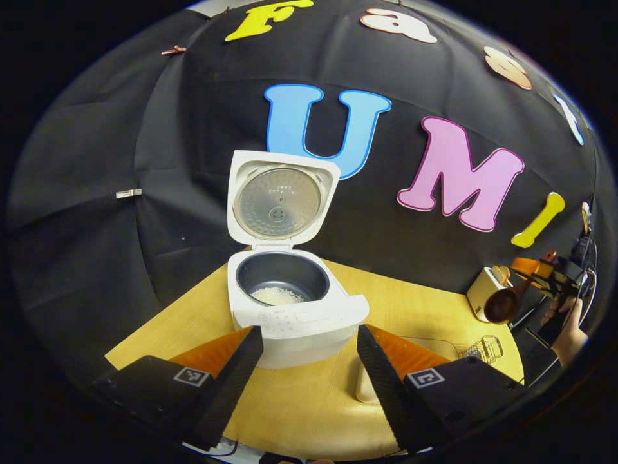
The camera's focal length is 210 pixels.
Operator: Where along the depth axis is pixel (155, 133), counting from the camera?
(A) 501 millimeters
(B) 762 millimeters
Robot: A
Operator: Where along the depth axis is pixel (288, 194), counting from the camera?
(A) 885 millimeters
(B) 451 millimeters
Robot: B
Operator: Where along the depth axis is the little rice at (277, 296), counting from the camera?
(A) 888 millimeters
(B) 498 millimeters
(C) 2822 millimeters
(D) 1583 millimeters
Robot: B
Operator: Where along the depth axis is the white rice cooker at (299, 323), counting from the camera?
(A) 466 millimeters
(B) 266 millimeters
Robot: B
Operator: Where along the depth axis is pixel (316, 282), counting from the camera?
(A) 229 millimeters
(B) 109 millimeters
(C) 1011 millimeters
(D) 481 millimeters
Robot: D
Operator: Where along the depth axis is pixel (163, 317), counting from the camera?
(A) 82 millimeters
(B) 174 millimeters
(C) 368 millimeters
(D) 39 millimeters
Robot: C
